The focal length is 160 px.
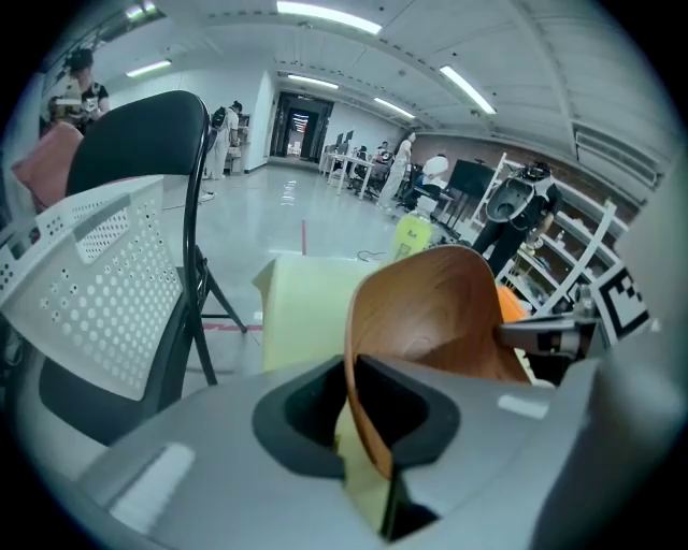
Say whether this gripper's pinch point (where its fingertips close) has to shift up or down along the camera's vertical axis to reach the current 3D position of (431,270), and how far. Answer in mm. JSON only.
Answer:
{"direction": "up", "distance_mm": 58}

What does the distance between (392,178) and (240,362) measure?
3202 millimetres

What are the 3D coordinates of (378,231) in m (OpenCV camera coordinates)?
(0.363, -0.536, 1.939)

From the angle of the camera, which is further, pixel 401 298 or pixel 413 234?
pixel 413 234

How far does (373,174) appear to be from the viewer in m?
3.220

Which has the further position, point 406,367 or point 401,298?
point 401,298

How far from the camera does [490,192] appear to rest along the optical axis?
2.228m

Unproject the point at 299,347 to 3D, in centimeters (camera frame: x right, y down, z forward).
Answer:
(-7.4, 10.9, 22.4)

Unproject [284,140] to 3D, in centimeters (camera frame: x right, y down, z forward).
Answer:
(-209.2, -434.8, 411.3)

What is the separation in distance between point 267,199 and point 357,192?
241.8 centimetres

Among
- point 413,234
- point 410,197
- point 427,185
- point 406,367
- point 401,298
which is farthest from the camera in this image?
point 427,185

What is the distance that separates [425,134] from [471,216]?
3.604 meters

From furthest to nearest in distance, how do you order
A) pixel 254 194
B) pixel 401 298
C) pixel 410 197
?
pixel 410 197 > pixel 254 194 > pixel 401 298

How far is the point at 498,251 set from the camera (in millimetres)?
1126

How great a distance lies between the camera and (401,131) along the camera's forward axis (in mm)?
3879

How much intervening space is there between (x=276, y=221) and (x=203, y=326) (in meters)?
1.161

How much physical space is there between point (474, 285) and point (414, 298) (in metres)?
0.082

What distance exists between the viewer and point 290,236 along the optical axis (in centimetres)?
129.6

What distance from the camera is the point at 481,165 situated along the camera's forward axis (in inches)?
95.94

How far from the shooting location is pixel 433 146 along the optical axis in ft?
12.746

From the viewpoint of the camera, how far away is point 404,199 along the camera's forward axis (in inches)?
87.89

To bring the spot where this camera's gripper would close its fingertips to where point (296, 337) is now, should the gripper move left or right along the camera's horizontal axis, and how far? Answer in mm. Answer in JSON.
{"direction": "left", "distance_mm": 90}

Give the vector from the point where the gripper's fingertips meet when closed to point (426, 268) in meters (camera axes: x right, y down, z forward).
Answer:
(0.065, -0.060, 0.036)

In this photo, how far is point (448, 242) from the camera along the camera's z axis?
2.158 metres

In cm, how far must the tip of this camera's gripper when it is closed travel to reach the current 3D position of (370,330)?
2.5

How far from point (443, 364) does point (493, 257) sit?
1.594 m

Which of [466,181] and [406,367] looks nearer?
[406,367]
